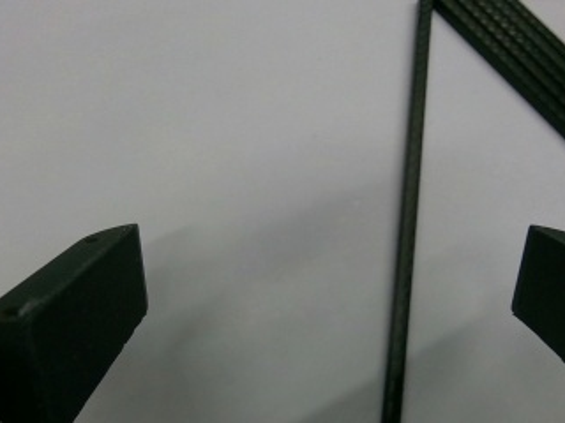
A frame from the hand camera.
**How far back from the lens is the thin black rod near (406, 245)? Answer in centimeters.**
I'd say 11.9 centimeters.

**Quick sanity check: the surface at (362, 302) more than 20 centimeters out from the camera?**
No

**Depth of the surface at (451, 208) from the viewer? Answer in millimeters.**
125 millimeters from the camera.

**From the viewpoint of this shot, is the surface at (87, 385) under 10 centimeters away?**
Yes

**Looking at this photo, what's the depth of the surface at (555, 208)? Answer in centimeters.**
The surface at (555, 208) sits about 12.6 centimeters away.

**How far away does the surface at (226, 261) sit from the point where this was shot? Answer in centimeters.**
11.8 centimeters.

